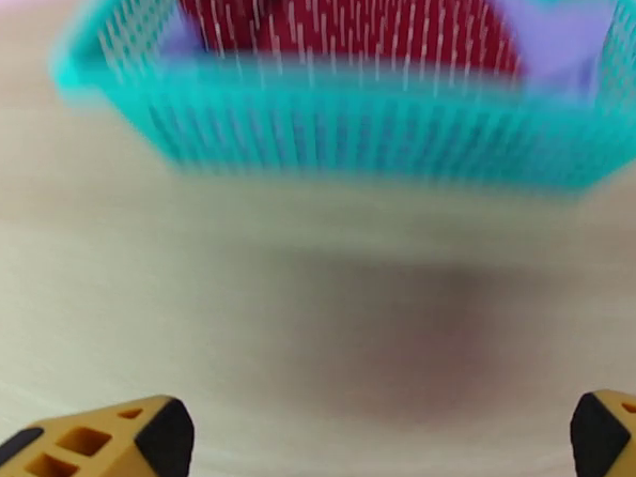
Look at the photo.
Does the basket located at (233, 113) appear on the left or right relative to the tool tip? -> left
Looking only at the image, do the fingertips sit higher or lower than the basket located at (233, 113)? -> lower
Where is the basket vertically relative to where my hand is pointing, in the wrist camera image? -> 1.2 inches up
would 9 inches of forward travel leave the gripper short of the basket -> no
